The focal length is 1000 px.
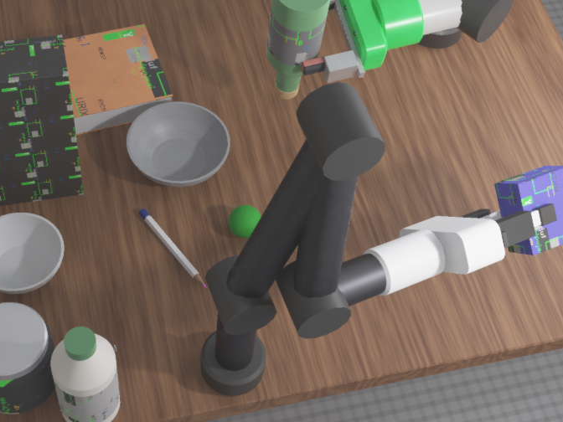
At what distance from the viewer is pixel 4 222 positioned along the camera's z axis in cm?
115.1

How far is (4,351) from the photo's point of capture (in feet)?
3.252

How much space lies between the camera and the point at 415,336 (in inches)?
45.28

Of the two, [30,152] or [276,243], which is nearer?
[276,243]

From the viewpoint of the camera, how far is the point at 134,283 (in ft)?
3.792

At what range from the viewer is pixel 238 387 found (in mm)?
1067

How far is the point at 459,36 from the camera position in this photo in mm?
1409

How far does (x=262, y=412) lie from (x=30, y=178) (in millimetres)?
1024

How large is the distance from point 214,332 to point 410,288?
24.7 cm

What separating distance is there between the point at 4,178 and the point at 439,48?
0.627 metres

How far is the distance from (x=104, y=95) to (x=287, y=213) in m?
0.493

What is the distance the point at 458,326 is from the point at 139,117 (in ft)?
1.520

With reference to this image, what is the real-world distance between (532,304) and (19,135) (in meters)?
0.624

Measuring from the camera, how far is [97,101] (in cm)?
125.7

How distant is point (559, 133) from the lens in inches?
52.88

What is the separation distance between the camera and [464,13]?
1.135 metres

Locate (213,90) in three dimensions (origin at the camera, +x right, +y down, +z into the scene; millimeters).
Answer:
(-91, -161, 1332)

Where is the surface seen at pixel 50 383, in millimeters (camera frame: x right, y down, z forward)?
(-242, 180, 1047)

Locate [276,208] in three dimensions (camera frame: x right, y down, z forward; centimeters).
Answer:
(-0.4, -0.3, 85.9)
